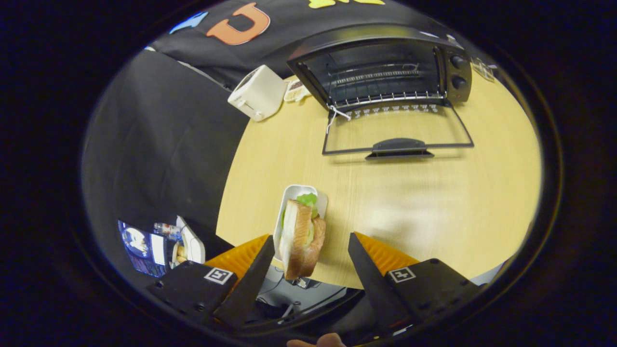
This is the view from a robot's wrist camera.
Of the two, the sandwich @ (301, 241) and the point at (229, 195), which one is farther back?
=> The point at (229, 195) is deeper.
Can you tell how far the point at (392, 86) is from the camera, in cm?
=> It's about 26.0 cm away.
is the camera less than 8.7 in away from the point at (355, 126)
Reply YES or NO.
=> NO
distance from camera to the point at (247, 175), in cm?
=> 43.8 cm, roughly.
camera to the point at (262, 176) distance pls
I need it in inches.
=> It's about 15.7 in away.
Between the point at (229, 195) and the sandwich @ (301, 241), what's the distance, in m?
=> They're about 0.404 m apart.
